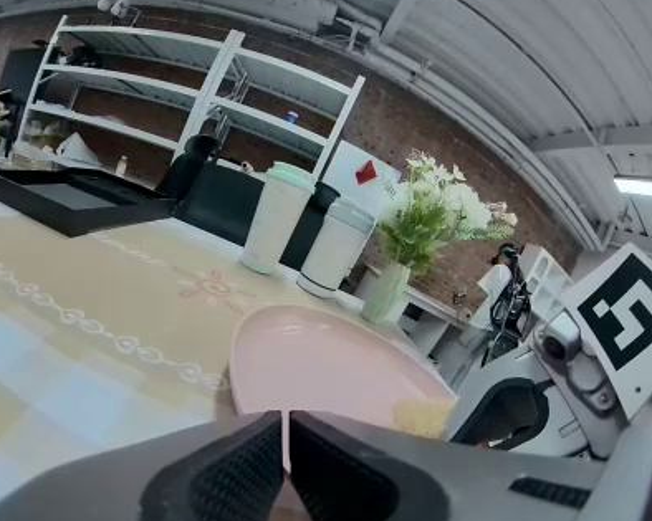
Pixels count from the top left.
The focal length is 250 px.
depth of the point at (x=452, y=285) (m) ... 2.8
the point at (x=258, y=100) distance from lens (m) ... 2.2
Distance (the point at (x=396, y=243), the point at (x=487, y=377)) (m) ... 0.3
